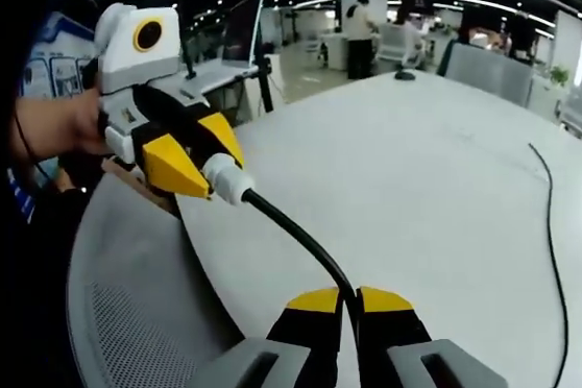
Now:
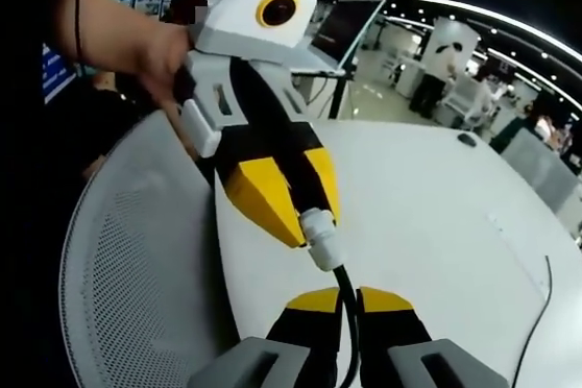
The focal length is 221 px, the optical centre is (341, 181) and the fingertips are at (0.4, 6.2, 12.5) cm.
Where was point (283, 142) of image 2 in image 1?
[178, 121]
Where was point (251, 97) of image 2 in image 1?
[150, 104]
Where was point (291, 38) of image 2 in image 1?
[169, 49]
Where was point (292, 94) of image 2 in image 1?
[187, 90]
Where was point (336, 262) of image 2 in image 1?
[239, 188]
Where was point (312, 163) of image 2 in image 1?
[205, 125]
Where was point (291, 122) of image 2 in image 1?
[185, 107]
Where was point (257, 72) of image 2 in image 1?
[154, 87]
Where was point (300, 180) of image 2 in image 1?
[196, 141]
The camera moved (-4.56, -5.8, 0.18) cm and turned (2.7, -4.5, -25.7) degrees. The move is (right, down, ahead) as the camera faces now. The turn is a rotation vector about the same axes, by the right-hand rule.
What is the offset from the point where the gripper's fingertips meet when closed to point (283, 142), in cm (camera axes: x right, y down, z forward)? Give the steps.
In image 1: (178, 121)
Lens distortion: too large to triangulate
Depth by eye ≈ 13.6 cm
Right of the camera ≈ -3.7 cm
Down from the camera ≈ -2.5 cm
From the fingertips = (right, down, depth) − fingertips = (-3.7, -2.5, 13.6) − (0.4, 6.2, 12.5) = (-4.1, -8.7, 1.1) cm
Between the fingers? no
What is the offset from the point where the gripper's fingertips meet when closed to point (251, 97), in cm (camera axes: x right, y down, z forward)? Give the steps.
In image 1: (150, 104)
Lens distortion: too large to triangulate
Depth by eye ≈ 14.0 cm
Right of the camera ≈ -6.4 cm
Down from the camera ≈ -6.0 cm
From the fingertips = (right, down, depth) − fingertips = (-6.4, -6.0, 14.0) − (0.4, 6.2, 12.5) = (-6.8, -12.2, 1.5) cm
Between the fingers? no
